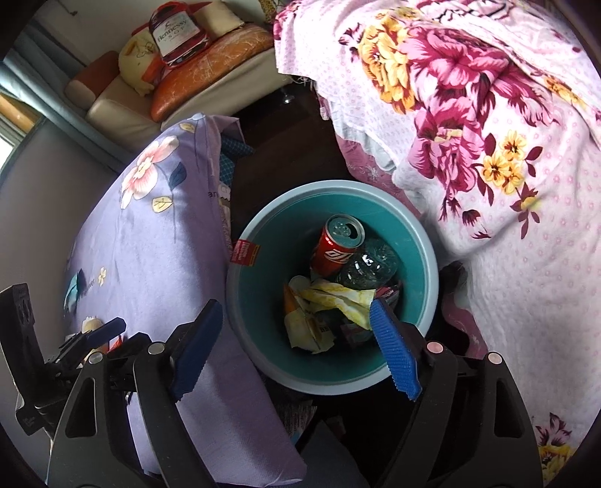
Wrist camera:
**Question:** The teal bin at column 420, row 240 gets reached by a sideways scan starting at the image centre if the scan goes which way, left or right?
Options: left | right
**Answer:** right

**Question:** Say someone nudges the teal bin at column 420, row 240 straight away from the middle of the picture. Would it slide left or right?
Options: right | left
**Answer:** right

